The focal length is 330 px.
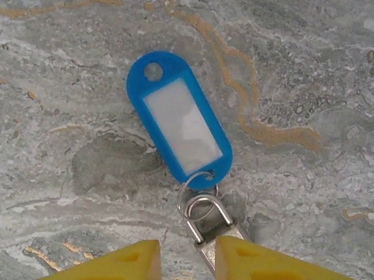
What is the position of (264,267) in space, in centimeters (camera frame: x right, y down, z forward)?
(1.7, 2.8, 7.3)

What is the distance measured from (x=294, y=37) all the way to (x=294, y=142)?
3.7 cm

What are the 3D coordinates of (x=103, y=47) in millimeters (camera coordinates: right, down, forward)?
(-26, -29, 102)

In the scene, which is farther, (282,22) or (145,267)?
(282,22)

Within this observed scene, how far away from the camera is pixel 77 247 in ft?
0.376

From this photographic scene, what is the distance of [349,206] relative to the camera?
12.7 cm

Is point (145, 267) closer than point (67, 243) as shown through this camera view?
Yes

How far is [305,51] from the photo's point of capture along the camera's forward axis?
11.2cm

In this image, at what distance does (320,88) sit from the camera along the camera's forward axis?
11.5 cm

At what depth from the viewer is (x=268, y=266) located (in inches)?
2.90

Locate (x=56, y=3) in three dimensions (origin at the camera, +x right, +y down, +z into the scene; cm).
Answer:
(-4.0, -4.2, 9.8)

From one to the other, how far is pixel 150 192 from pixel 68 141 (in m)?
0.032

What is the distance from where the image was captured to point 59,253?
0.374ft

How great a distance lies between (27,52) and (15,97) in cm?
1.5

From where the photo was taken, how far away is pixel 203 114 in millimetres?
108

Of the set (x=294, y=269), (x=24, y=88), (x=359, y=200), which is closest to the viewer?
(x=294, y=269)

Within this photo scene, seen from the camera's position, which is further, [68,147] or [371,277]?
[371,277]

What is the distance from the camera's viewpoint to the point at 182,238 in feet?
0.392

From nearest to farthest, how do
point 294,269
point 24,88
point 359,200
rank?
1. point 294,269
2. point 24,88
3. point 359,200

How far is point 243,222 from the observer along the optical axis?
12.2cm

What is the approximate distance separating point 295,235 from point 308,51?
0.069 metres

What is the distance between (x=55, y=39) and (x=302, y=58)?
8.2 centimetres

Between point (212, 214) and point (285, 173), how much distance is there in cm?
3.1
